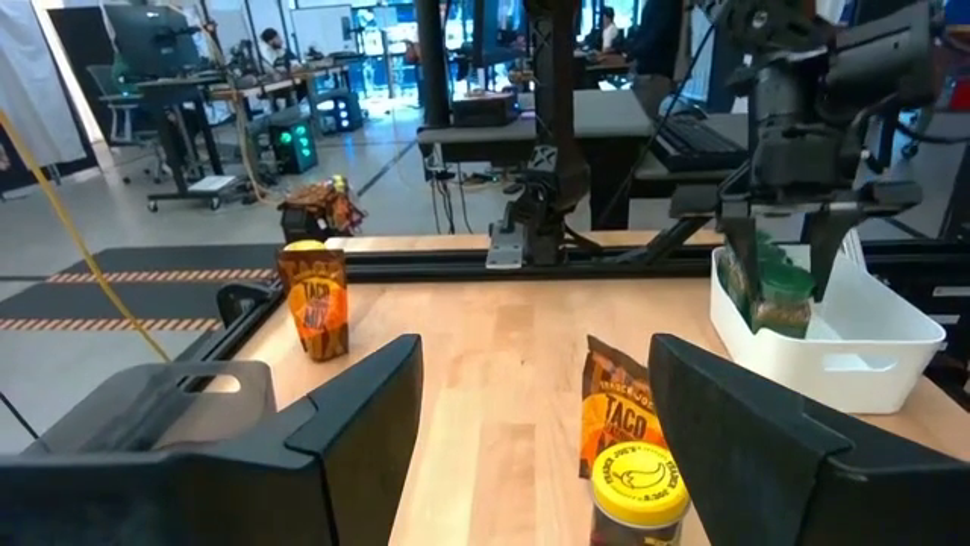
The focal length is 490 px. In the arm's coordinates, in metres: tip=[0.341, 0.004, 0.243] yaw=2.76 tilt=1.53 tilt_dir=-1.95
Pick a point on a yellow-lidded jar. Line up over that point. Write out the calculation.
Yellow-lidded jar: at (637, 486)
Where the gripper would land: below the picture
Offset right in the picture ≈ 0.056 m
Offset up in the picture ≈ 0.094 m
Picture right, in the arm's axes = (cos(yaw), sin(yaw)) = (cos(2.76), sin(2.76)) = (-0.928, 0.372)
Picture up, in the arm's axes = (-sin(yaw), cos(yaw)) = (-0.372, -0.928)
Move = offset right × picture right + offset up × picture up = 0.056 × (-0.928, 0.372) + 0.094 × (-0.372, -0.928) = (-0.087, -0.066) m
Goal = tip + move = (0.341, 0.004) + (-0.087, -0.066) = (0.254, -0.062) m
Length of the move = √((-0.087)² + (-0.066)²) = 0.109 m
Lined up to begin with (within 0.02 m)? 0.109 ≥ 0.02, so no
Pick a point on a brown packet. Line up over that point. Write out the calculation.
Brown packet: at (622, 398)
Where the gripper would land: below the picture
Offset right in the picture ≈ 0.071 m
Offset up in the picture ≈ 0.181 m
Picture right, in the arm's axes = (cos(yaw), sin(yaw)) = (cos(2.76), sin(2.76)) = (-0.928, 0.372)
Picture up, in the arm's axes = (-sin(yaw), cos(yaw)) = (-0.372, -0.928)
Move = offset right × picture right + offset up × picture up = 0.071 × (-0.928, 0.372) + 0.181 × (-0.372, -0.928) = (-0.133, -0.142) m
Goal = tip + move = (0.341, 0.004) + (-0.133, -0.142) = (0.208, -0.138) m
Length of the move = √((-0.133)² + (-0.142)²) = 0.195 m
Lined up to begin with (within 0.02 m)? 0.195 ≥ 0.02, so no
